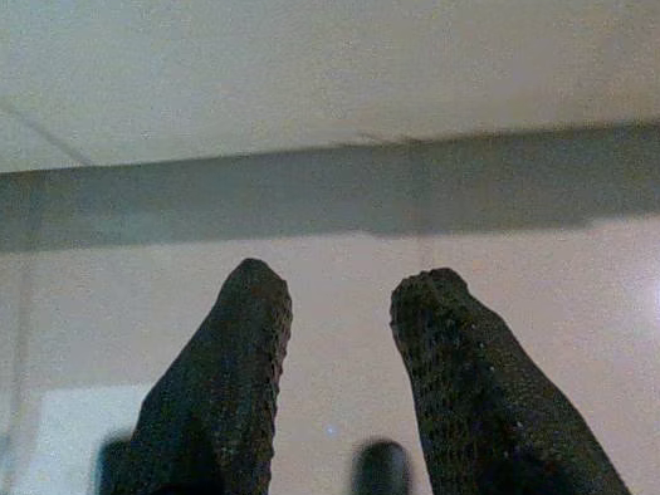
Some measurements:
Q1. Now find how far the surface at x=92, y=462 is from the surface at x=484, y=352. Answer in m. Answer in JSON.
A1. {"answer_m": 0.720}

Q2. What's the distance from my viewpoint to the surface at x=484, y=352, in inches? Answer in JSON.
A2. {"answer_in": 2.8}

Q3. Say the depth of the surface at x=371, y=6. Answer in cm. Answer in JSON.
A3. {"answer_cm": 37.7}

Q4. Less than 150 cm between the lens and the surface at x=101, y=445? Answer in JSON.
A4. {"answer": true}

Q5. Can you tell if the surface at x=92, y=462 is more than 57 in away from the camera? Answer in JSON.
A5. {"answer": false}

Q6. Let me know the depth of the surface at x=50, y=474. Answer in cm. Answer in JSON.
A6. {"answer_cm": 65.5}

